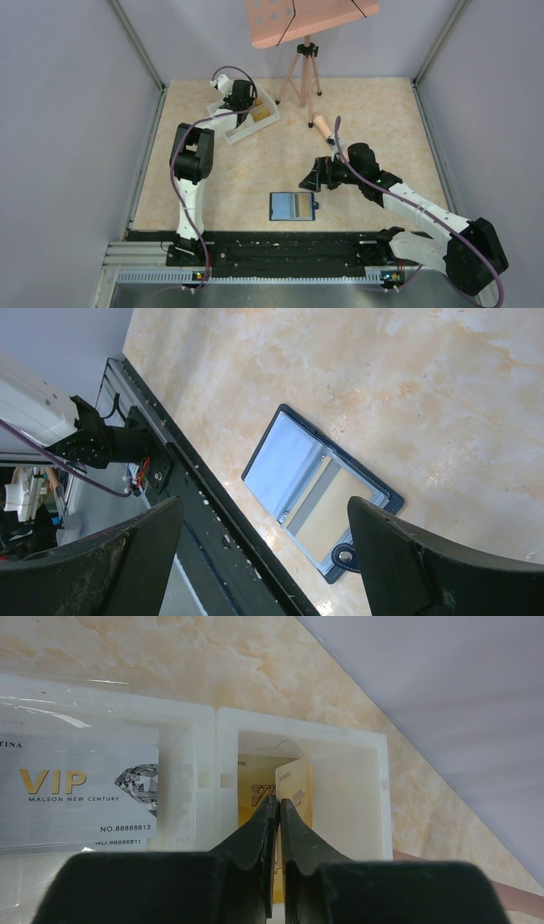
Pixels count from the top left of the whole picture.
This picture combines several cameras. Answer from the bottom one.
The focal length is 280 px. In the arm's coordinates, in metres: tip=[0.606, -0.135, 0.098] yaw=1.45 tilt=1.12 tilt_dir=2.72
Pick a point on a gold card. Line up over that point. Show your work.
Gold card: at (250, 776)
Going straight down, the gripper lands at: (225, 809)
Offset right in the picture ~ 0.009 m
Offset up in the picture ~ 0.023 m
Picture right, in the arm's axes = (cos(yaw), sin(yaw)) = (cos(1.45), sin(1.45)) = (0.121, 0.993)
Picture up, in the arm's axes = (-sin(yaw), cos(yaw)) = (-0.993, 0.121)
Move = offset right * picture right + offset up * picture up = 0.009 * (0.121, 0.993) + 0.023 * (-0.993, 0.121) = (-0.022, 0.012) m
Target = tip + move = (0.606, -0.135) + (-0.022, 0.012) = (0.584, -0.123) m
Length of the move = sqrt((-0.022)**2 + 0.012**2) = 0.025 m
Lined up to begin with (within 0.02 m)? 0.025 >= 0.02, so no
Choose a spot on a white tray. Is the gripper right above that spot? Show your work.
White tray: at (301, 726)
Going straight down, the gripper lands at: (225, 809)
Offset right in the picture ~ 0.009 m
Offset up in the picture ~ 0.043 m
Picture right, in the arm's axes = (cos(yaw), sin(yaw)) = (cos(1.45), sin(1.45)) = (0.121, 0.993)
Picture up, in the arm's axes = (-sin(yaw), cos(yaw)) = (-0.993, 0.121)
Move = offset right * picture right + offset up * picture up = 0.009 * (0.121, 0.993) + 0.043 * (-0.993, 0.121) = (-0.042, 0.014) m
Target = tip + move = (0.606, -0.135) + (-0.042, 0.014) = (0.564, -0.121) m
Length of the move = sqrt((-0.042)**2 + 0.014**2) = 0.044 m
Lined up (within 0.02 m)? 0.044 >= 0.02, so no
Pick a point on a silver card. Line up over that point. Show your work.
Silver card: at (77, 792)
Going straight down, the gripper lands at: (225, 809)
Offset right in the picture ~ -0.092 m
Offset up in the picture ~ 0.006 m
Picture right, in the arm's axes = (cos(yaw), sin(yaw)) = (cos(1.45), sin(1.45)) = (0.121, 0.993)
Picture up, in the arm's axes = (-sin(yaw), cos(yaw)) = (-0.993, 0.121)
Move = offset right * picture right + offset up * picture up = -0.092 * (0.121, 0.993) + 0.006 * (-0.993, 0.121) = (-0.017, -0.091) m
Target = tip + move = (0.606, -0.135) + (-0.017, -0.091) = (0.589, -0.226) m
Length of the move = sqrt((-0.017)**2 + (-0.091)**2) = 0.093 m
Lined up to begin with (within 0.02 m)? 0.093 >= 0.02, so no
